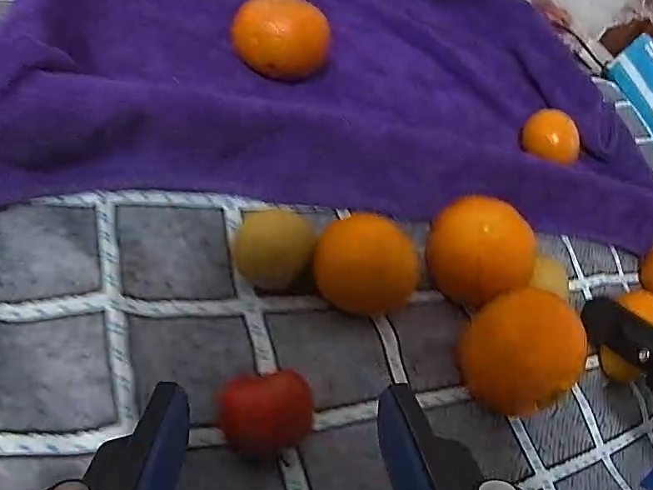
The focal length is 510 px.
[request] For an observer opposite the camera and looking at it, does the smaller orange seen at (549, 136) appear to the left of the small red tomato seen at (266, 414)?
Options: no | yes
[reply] yes
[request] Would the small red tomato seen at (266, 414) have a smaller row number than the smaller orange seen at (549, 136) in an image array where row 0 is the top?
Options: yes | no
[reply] no
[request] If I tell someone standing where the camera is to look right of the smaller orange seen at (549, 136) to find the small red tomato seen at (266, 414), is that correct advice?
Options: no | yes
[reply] no
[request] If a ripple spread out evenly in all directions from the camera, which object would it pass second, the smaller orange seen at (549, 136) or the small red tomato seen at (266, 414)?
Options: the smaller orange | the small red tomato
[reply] the smaller orange
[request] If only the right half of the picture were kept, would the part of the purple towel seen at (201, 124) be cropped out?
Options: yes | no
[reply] yes
